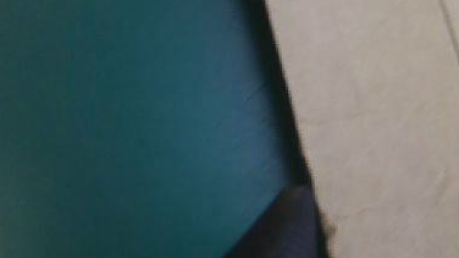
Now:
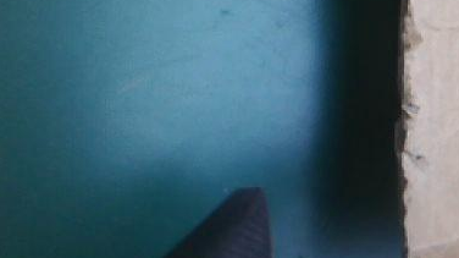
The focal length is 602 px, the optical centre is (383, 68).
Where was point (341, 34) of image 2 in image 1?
hidden
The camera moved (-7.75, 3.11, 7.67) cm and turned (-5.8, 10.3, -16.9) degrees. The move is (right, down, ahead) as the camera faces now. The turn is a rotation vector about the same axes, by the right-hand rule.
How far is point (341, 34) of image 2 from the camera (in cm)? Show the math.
In image 1: hidden, so can't triangulate
Depth ≈ 16.3 cm
